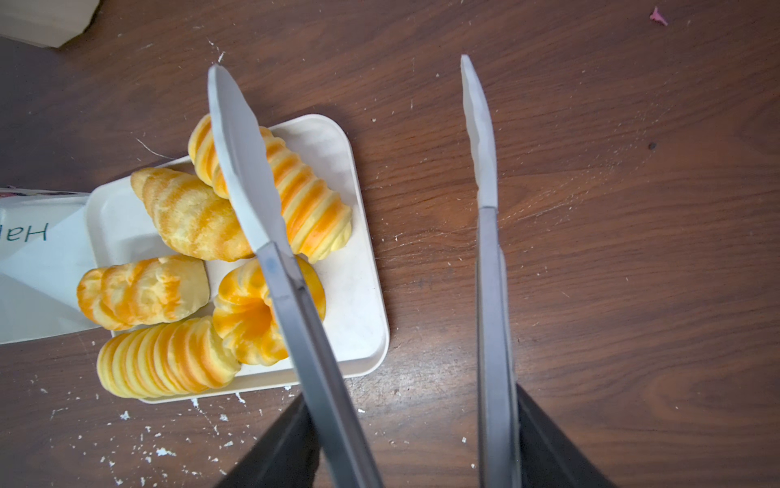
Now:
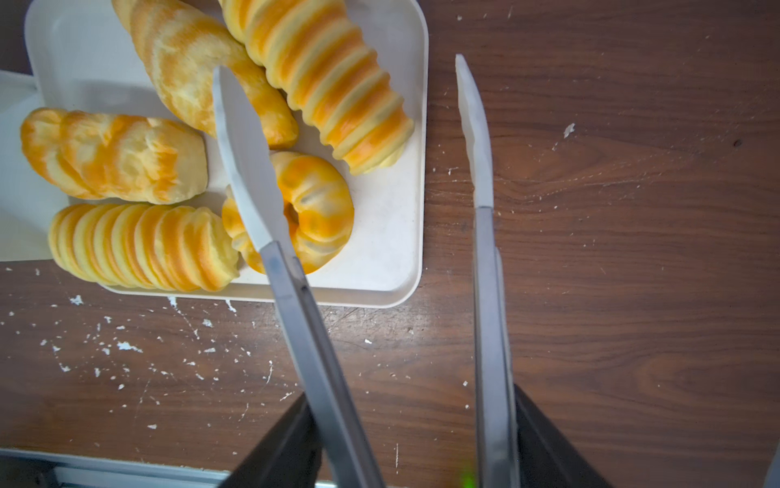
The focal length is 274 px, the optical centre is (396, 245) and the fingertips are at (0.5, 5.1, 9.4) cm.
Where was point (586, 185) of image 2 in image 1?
[520, 220]
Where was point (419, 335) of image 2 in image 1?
[406, 396]
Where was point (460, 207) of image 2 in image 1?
[413, 266]
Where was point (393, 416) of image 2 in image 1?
out of view
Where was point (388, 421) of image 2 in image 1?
out of view
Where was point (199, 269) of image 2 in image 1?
[204, 371]
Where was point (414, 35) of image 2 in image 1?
[339, 143]
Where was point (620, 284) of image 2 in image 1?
[589, 304]
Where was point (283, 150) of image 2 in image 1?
[251, 257]
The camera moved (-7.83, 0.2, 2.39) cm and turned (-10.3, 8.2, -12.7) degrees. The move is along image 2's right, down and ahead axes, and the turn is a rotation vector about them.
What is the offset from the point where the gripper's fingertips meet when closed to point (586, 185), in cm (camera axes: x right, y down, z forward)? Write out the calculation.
Match in image 1: (520, 220)
Lens distortion: small
Corrected for the turn = (520, 220) rotated by (10.3, -8.2, 12.7) degrees = (486, 195)
Disparity in x = 486 - 586 = -100 px
Pixels from centre = 486 - 396 = 90 px
Depth = (focal length * move right - pixels from centre * move ahead) / disparity = (274 * (-7.83) - 90 * 2.39) / (-100) = (-2145.42 - 215.1) / (-100) = -2360.52 / (-100) = 23.6 cm
Right of the camera ~ 16.3 cm
Down from the camera ~ -4.8 cm
From the fingertips = (right, down, depth) - fingertips = (16.3, -4.8, 23.6) - (0.5, 5.1, 9.4) = (15.8, -9.9, 14.2) cm
Between the fingers? no
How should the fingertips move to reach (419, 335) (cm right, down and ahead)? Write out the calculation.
Match in image 1: (406, 396)
Lens distortion: small
Corrected for the turn = (406, 396) rotated by (10.3, -8.2, 12.7) degrees = (341, 333)
Disparity in x = 341 - 419 = -78 px
Pixels from centre = 341 - 396 = -55 px
Depth = (focal length * move right - pixels from centre * move ahead) / disparity = (274 * (-7.83) - (-55) * 2.39) / (-78) = (-2145.42 - (-131.45)) / (-78) = -2013.97 / (-78) = 25.8 cm
Right of the camera ~ 2.1 cm
Down from the camera ~ 8.0 cm
From the fingertips = (right, down, depth) - fingertips = (2.1, 8.0, 25.8) - (0.5, 5.1, 9.4) = (1.6, 2.9, 16.4) cm
Between the fingers? no
